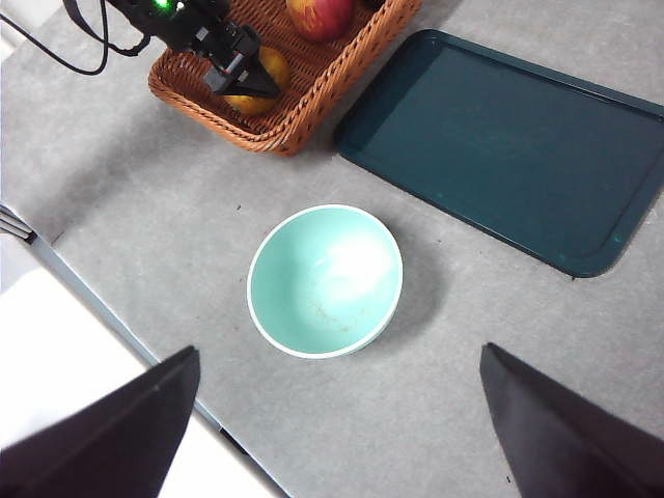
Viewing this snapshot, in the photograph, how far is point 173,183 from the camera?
1.627 feet

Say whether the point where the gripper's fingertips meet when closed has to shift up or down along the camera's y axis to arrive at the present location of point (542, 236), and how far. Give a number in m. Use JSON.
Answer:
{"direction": "up", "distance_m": 0.039}

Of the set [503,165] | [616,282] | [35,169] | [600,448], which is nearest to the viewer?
[600,448]

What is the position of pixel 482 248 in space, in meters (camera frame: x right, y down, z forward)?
(0.116, 0.001, 0.380)

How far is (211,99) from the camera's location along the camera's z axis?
0.514 m

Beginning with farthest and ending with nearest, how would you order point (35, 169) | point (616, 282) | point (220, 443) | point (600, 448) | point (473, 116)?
point (35, 169)
point (473, 116)
point (220, 443)
point (616, 282)
point (600, 448)

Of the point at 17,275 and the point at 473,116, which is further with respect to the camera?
the point at 17,275

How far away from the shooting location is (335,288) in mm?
401

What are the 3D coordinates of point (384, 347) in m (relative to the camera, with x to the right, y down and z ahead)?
(0.035, 0.079, 0.370)

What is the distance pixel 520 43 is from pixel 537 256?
0.222m

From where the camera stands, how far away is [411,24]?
1.621ft

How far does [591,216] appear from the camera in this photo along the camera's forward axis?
1.191 ft

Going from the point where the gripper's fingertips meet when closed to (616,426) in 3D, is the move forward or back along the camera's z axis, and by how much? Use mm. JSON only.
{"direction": "back", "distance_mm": 43}

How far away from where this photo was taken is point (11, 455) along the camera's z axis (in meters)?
0.074

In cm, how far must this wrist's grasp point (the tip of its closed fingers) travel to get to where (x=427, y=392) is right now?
24.6

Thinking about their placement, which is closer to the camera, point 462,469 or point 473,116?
point 462,469

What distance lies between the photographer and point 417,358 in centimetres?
35.9

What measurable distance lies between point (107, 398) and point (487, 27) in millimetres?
488

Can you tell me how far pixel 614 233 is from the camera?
0.352 metres

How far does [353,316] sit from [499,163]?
0.181 meters

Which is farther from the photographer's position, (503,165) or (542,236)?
(503,165)

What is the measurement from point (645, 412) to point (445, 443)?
0.432 ft

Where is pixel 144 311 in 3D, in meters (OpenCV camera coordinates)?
(-0.184, 0.060, 0.441)

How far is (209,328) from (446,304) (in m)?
0.208

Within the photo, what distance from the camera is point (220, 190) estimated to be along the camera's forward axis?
18.72 inches

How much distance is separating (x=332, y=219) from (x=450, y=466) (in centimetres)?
20.1

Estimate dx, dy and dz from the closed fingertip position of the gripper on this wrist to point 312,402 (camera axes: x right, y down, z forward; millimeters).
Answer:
(-23, 92, 244)
